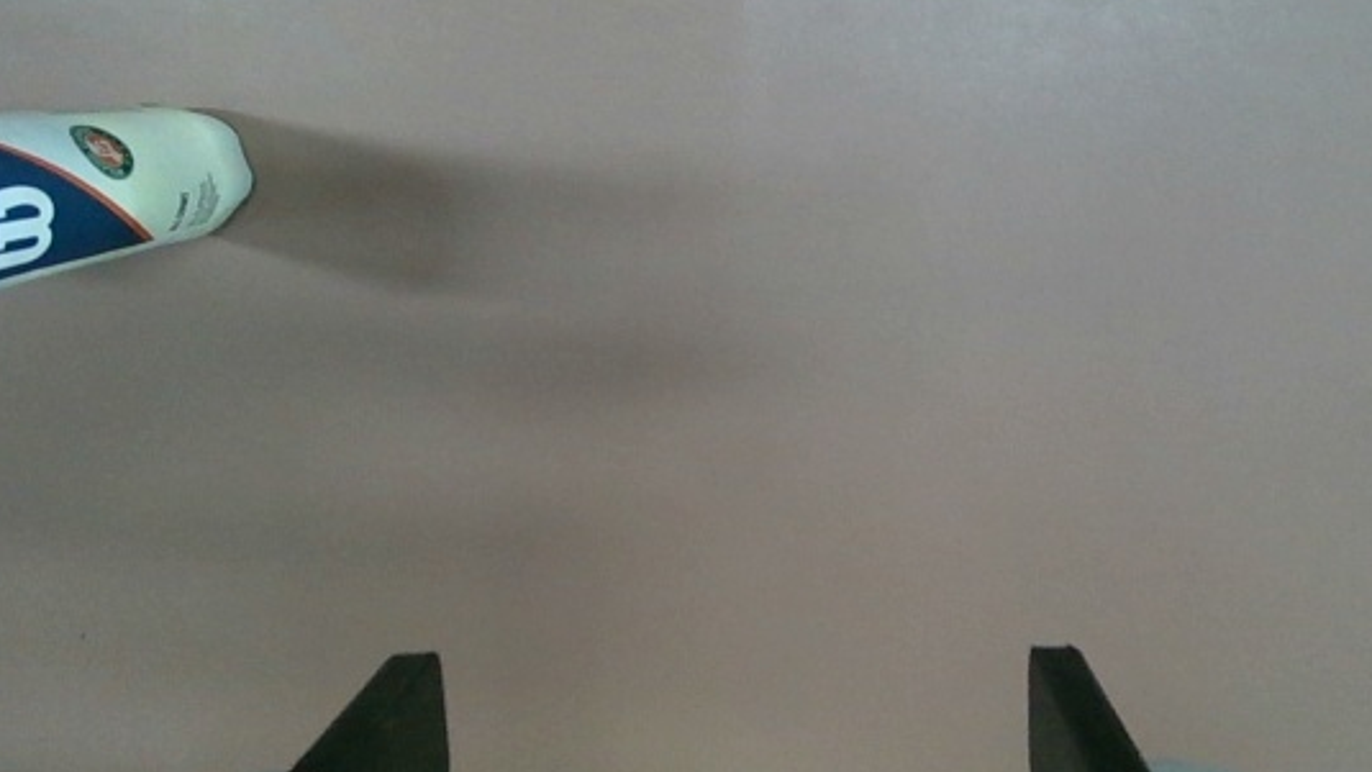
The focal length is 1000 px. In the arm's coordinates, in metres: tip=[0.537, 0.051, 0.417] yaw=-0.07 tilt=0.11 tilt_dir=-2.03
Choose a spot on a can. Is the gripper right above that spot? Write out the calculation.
Can: pixel (75, 185)
Going straight down, the gripper lands at: (808, 248)
Offset right in the image ~ -0.313 m
Offset up in the image ~ 0.053 m
Image right, in the arm's axes = (cos(yaw), sin(yaw)) = (cos(-0.07), sin(-0.07)) = (0.998, -0.070)
Image up, in the arm's axes = (-sin(yaw), cos(yaw)) = (0.070, 0.998)
Move = offset right * image right + offset up * image up = -0.313 * (0.998, -0.070) + 0.053 * (0.070, 0.998) = (-0.309, 0.075) m
Goal = tip + move = (0.537, 0.051) + (-0.309, 0.075) = (0.228, 0.126) m
Distance to move = sqrt((-0.309)**2 + 0.075**2) = 0.318 m
Lined up (within 0.02 m)? 0.318 >= 0.02, so no
